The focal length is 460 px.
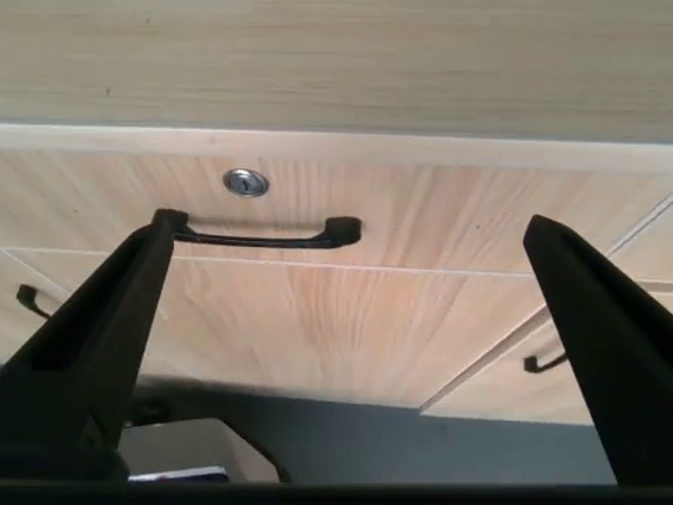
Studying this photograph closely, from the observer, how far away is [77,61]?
9.00 inches

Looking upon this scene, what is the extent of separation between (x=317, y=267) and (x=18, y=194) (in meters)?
0.19

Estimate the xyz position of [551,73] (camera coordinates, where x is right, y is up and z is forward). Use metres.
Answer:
(0.105, 0.087, 0.226)

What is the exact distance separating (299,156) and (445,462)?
0.90m

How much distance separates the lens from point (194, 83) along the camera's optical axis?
0.733ft

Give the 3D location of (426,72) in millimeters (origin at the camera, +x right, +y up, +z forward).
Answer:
(45, 90, 231)

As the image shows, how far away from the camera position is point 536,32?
23.8 cm

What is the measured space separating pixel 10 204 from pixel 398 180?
0.754ft

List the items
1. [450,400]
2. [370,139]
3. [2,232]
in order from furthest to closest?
[450,400]
[2,232]
[370,139]

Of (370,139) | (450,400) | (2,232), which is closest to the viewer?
(370,139)

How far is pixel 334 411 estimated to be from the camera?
985mm

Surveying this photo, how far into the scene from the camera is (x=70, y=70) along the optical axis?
0.23 meters

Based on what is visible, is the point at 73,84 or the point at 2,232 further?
the point at 2,232

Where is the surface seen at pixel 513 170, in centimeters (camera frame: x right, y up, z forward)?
(8.6, 4.0, 22.5)

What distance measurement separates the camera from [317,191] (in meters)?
0.24

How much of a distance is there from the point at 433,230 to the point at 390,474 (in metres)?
0.81

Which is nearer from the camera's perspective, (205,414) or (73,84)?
(73,84)

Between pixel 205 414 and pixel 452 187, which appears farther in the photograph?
pixel 205 414

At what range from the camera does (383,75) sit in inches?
9.04

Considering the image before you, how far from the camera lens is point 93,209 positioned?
267 mm

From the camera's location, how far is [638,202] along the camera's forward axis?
24.8 cm

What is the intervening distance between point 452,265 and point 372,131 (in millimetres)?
143

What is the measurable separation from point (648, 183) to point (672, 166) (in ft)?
0.05
